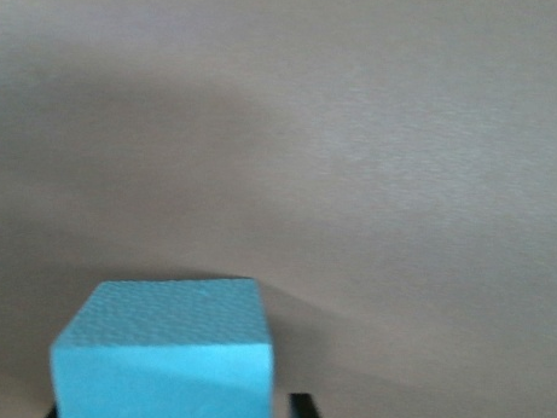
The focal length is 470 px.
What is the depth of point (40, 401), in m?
0.189
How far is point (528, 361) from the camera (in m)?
0.184
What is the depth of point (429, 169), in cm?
16.7
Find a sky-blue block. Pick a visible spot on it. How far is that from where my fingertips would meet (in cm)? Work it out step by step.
Where the fingertips would meet: at (187, 410), depth ≈ 16.4 cm
Sky-blue block: at (162, 364), depth ≈ 12.0 cm
Forward = object depth − fingertip depth = 12.0 − 16.4 = -4.4 cm
Right of the fingertips ≈ -0.3 cm
Down from the fingertips ≈ -2.8 cm
Distance = √(forward² + right² + down²) = √((-4.4)² + (-0.3)² + (-2.8)²) = 5.2 cm
